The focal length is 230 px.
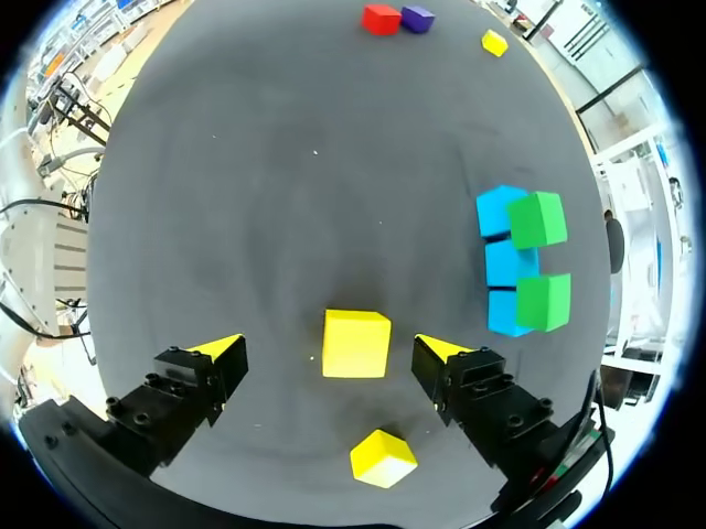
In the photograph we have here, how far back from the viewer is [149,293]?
0.123 metres

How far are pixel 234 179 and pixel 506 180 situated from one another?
0.690 ft

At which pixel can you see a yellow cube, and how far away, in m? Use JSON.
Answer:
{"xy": [355, 343], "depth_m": 0.101}

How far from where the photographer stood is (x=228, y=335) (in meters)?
0.126

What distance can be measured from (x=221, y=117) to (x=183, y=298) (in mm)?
134

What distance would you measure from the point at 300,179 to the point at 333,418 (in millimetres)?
155

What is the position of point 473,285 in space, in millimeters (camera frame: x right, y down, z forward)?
(93, 20, 140)

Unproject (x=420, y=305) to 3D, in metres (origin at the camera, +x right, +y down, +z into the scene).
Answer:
(0.051, 0.030, 0.136)

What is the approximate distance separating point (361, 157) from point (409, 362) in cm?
13.6

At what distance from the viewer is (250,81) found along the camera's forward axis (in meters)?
0.142

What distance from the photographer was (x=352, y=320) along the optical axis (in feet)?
0.339

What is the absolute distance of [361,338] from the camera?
101mm

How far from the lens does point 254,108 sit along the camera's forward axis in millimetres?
140

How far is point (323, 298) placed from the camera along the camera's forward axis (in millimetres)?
132

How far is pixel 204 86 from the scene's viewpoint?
139 mm
